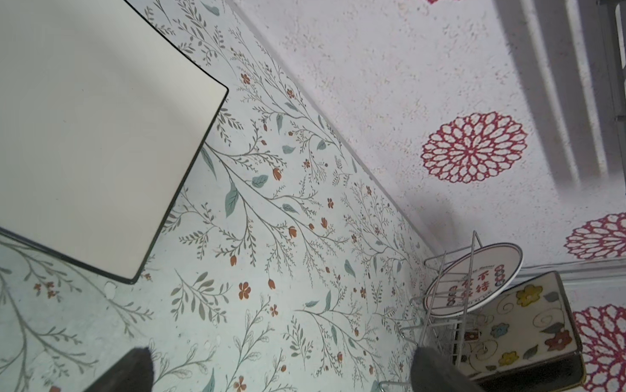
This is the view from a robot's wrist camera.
> How far from point x=426, y=171 is point x=55, y=301?
A: 639 mm B: 224 mm C: 1079 mm D: 379 mm
A: 639 mm
> What depth would a depth sensor at the camera report for point x=546, y=48?
A: 53 mm B: 444 mm C: 218 mm D: 107 mm
B: 444 mm
> 400 mm — is point x=602, y=244 closer than that to the camera?
A: Yes B: No
B: No
